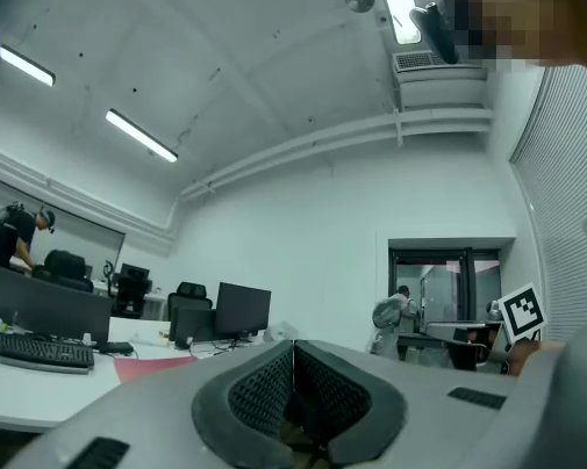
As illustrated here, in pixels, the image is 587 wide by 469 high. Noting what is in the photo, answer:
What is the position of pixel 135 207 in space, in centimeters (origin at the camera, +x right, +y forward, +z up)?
(-295.2, 262.6, 59.0)

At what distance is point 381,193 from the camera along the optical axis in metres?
1.670

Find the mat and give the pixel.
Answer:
[157,368]

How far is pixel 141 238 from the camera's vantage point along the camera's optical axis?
9.725 ft

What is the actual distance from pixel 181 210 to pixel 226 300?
11.091ft

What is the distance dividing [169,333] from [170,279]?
291.0 centimetres

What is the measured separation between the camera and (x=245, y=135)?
2.505m

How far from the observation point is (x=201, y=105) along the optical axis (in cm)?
204.6

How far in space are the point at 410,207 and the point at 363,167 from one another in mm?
726

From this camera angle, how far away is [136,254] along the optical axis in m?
2.840

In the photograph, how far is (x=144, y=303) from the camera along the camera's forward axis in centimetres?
262.8

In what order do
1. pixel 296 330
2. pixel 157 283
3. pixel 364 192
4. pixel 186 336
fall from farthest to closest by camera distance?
1. pixel 157 283
2. pixel 364 192
3. pixel 296 330
4. pixel 186 336

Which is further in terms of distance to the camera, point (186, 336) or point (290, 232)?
point (290, 232)

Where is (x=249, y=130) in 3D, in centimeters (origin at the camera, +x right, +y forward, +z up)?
(-65.1, 242.4, 157.4)

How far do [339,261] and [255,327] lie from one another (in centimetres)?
97.6

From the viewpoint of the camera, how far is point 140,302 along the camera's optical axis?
217.2 centimetres

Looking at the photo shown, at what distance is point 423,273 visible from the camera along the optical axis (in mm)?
1483

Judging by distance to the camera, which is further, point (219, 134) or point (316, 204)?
point (219, 134)
